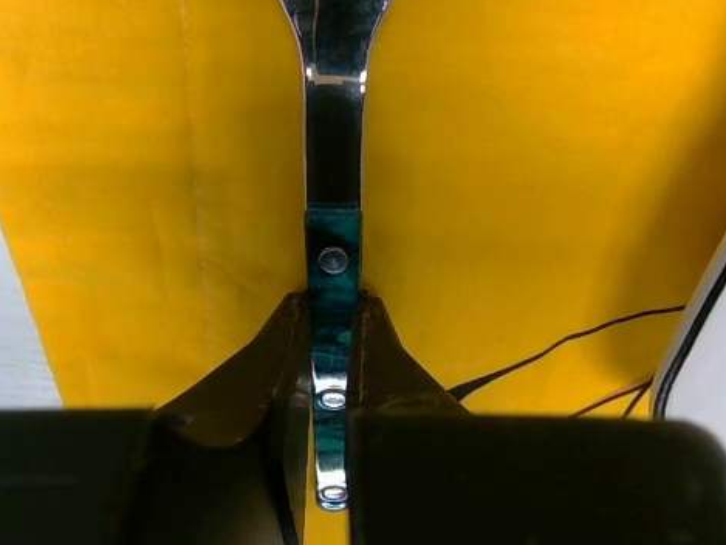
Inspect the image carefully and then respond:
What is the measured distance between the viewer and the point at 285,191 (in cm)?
12.8

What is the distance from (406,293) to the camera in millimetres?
147

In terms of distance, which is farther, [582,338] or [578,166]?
[582,338]

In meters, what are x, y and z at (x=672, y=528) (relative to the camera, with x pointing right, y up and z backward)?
(0.016, -0.013, -0.031)

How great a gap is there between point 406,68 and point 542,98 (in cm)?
2.7

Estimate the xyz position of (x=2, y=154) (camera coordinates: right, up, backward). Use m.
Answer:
(-0.074, 0.024, -0.121)

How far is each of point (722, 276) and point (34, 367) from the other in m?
0.166

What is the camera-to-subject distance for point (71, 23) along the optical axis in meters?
0.105

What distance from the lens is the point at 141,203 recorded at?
0.130 meters

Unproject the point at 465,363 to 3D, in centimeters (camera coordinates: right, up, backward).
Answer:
(2.7, -2.4, -16.4)

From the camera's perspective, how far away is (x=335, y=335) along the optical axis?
0.461ft

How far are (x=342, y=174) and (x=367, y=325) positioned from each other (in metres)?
0.030

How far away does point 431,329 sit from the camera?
0.509 feet

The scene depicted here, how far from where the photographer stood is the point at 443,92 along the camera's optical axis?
0.376ft

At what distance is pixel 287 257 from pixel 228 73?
4.5 centimetres

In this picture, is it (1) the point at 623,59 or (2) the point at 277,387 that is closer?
(2) the point at 277,387

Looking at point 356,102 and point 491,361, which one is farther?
point 491,361

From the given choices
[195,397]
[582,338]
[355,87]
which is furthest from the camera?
[582,338]

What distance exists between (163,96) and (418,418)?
98 millimetres

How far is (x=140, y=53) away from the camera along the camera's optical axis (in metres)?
0.109

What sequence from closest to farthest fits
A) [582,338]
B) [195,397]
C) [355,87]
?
1. [195,397]
2. [355,87]
3. [582,338]

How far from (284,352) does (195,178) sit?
0.148 ft

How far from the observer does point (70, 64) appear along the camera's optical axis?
0.360 feet
